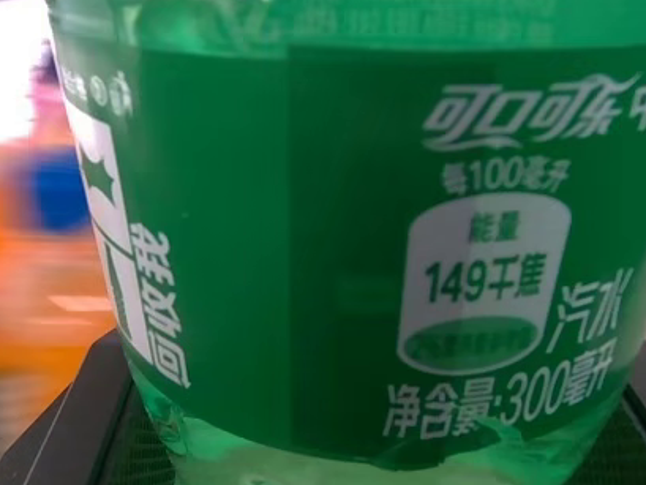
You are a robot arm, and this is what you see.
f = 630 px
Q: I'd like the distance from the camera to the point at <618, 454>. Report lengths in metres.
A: approx. 0.069 metres
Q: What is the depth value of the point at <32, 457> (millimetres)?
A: approx. 61 millimetres
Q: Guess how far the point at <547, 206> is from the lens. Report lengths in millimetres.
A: approx. 52 millimetres
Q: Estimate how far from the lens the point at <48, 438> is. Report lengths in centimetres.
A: approx. 6.2 centimetres
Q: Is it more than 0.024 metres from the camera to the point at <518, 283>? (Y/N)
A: Y
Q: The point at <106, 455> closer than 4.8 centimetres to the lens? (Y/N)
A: N
